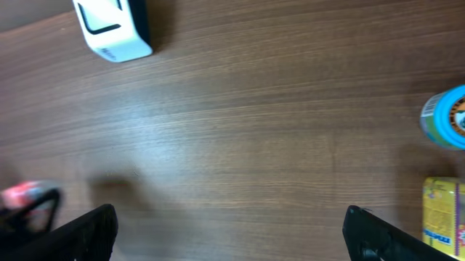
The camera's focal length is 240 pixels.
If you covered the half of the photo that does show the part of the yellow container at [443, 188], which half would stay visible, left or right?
left
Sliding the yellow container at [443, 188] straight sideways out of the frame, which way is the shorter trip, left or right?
right
